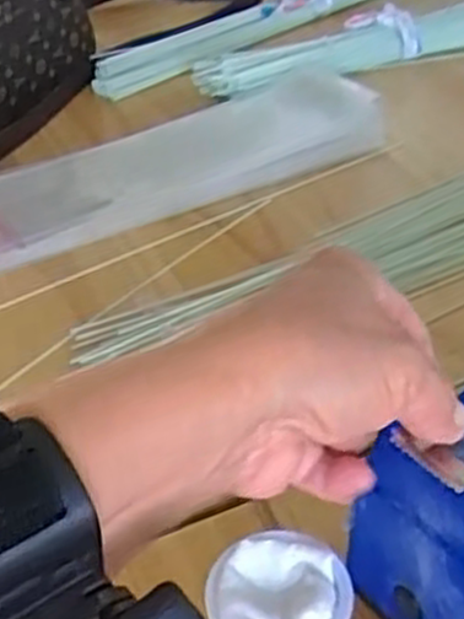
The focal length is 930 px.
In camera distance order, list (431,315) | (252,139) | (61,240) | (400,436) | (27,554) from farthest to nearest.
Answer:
(252,139) > (61,240) > (431,315) > (400,436) > (27,554)

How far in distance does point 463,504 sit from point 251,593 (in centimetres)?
9.9

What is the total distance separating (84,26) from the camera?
0.814 metres

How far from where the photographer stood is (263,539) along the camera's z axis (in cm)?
38.9

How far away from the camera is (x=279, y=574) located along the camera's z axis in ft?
1.247

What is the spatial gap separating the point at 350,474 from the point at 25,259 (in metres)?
0.332

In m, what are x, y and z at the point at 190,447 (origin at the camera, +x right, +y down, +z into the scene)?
(-0.011, 0.035, 0.249)

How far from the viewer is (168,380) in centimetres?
24.6

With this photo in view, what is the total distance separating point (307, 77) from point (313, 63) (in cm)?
2.3

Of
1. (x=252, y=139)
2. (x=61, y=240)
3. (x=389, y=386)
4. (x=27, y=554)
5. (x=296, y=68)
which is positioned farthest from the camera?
(x=296, y=68)

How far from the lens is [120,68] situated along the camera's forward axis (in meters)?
0.812

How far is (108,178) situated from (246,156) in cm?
10.3

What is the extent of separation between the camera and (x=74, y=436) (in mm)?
233

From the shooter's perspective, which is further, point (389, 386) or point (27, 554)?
point (389, 386)

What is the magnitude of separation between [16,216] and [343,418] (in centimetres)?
39.4

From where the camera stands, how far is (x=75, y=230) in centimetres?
61.3

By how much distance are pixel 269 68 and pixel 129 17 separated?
266mm

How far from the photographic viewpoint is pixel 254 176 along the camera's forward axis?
0.665 meters

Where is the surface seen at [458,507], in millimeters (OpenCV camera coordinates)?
(74, 64, 321)

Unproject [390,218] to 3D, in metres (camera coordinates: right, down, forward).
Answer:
(0.104, -0.060, 0.613)

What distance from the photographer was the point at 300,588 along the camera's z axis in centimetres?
37.3

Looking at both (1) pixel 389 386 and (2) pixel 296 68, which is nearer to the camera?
(1) pixel 389 386

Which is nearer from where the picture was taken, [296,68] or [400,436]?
[400,436]
